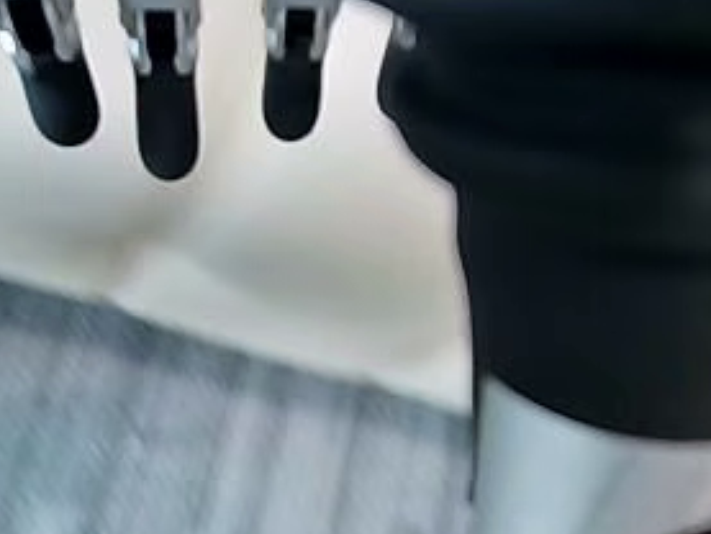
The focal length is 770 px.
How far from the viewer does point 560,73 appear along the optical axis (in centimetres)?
5.7

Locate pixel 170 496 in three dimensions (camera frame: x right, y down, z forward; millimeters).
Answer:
(-141, 174, 566)

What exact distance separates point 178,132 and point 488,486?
0.406 ft

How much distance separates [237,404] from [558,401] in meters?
0.56

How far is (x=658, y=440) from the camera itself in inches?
2.61

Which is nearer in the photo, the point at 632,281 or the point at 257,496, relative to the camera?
the point at 632,281

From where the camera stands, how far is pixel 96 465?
545 millimetres

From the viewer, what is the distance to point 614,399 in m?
0.07

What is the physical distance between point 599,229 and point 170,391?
555 mm

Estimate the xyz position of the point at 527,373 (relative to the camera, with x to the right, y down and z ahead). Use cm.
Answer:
(1.5, 0.9, 6.9)

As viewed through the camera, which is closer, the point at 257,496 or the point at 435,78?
the point at 435,78

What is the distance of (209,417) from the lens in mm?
591

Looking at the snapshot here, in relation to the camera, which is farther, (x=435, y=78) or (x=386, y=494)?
(x=386, y=494)

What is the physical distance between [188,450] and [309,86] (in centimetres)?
46.0

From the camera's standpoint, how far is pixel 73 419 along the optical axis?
0.54 metres

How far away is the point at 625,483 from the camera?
0.226 ft

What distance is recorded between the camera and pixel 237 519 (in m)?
0.58

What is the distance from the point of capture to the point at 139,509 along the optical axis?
553 mm

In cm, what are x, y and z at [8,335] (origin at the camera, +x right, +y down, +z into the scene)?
(-25.5, 4.9, 53.6)

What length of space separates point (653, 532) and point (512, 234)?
3.0 cm
